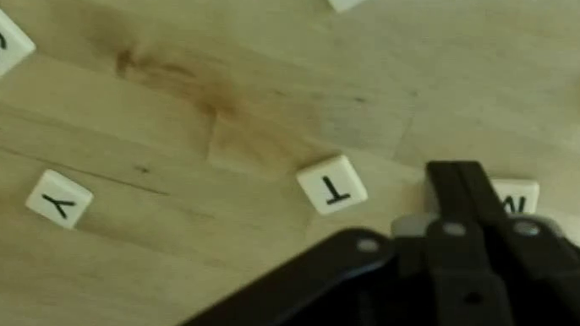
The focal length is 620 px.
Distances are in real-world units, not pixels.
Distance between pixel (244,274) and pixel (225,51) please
0.094 metres

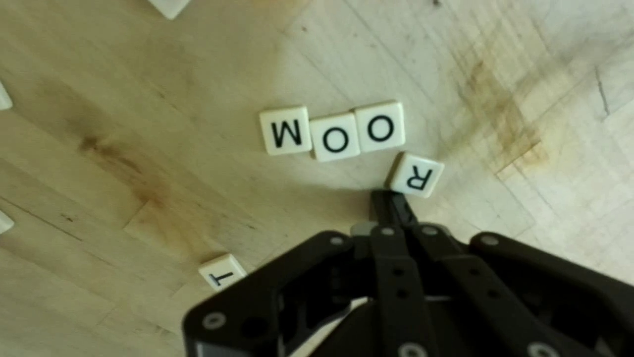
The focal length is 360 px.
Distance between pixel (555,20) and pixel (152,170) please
0.169 metres

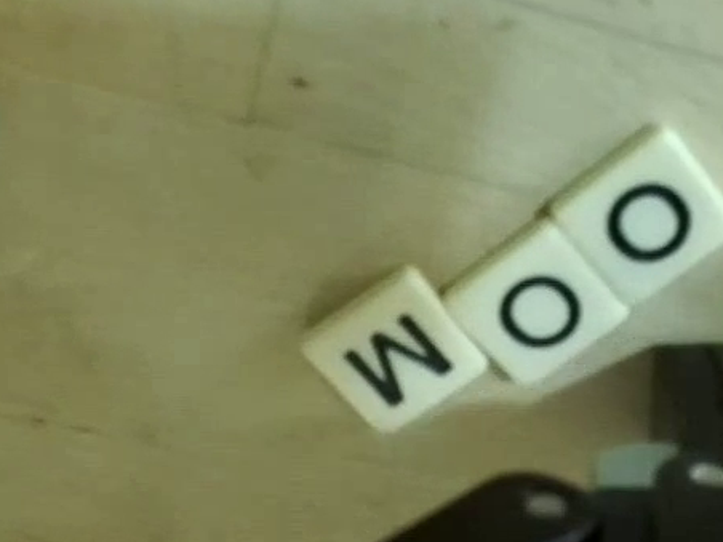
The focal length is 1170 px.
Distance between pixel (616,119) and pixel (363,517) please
0.071 metres

